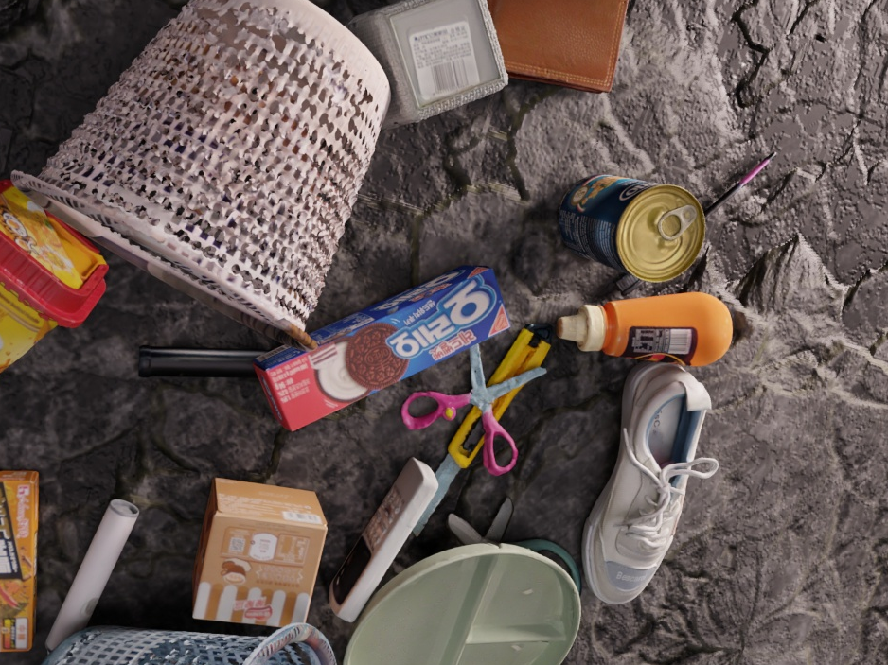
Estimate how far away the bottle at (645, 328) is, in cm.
76.9
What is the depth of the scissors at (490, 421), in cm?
76.3
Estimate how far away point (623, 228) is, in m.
0.675
